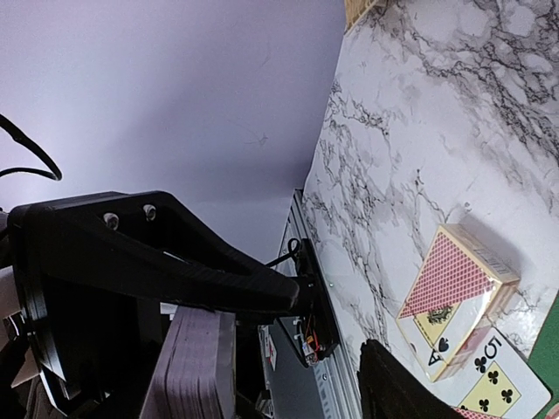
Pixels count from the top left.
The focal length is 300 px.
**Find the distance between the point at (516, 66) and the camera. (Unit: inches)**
Depth: 4.9 in.

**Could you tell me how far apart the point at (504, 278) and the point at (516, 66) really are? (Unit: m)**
About 0.124 m, straight-line.

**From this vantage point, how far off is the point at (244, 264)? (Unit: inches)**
The point at (244, 264) sits about 3.9 in away.

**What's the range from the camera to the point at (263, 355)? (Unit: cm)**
Somewhere near 81.0 cm.

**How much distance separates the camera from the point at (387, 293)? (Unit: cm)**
Around 26.4 cm.

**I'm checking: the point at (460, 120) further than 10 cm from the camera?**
Yes

